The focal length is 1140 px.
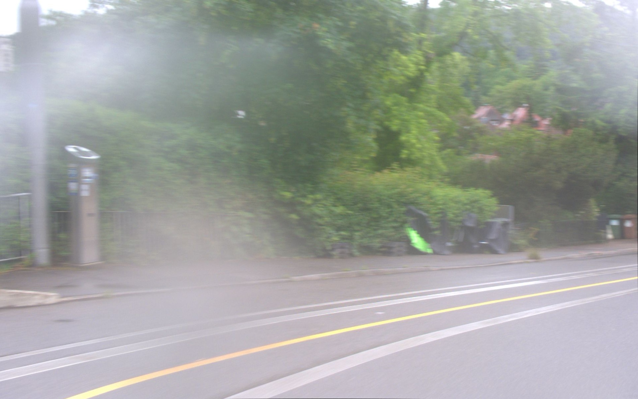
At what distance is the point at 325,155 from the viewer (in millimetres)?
23897

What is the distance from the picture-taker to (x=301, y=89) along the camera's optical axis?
21.9m

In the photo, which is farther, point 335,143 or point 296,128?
point 335,143

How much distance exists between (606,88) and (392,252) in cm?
2813

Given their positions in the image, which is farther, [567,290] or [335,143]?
[335,143]

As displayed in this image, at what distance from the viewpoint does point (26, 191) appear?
16258 millimetres

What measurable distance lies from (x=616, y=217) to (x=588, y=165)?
22.5 feet

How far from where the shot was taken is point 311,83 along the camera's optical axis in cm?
2214

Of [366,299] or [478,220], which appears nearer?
[366,299]

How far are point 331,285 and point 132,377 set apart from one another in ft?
29.9

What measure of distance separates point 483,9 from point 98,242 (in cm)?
2071

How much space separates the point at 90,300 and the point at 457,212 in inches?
680

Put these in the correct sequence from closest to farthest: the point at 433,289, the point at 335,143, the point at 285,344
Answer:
the point at 285,344, the point at 433,289, the point at 335,143

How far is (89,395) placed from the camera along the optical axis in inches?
307

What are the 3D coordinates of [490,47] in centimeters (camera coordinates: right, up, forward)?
(582, 492, 3814)

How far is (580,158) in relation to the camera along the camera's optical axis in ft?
128

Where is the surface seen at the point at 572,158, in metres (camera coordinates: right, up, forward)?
(8.77, 1.27, 39.03)

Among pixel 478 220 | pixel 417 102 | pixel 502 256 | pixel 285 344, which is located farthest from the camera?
pixel 417 102

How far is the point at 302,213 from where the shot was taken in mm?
22763

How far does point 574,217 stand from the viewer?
40895 mm

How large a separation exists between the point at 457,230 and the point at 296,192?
8.88 metres

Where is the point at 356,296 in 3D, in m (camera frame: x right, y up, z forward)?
(0.54, -1.39, 15.74)

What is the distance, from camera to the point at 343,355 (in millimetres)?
10239
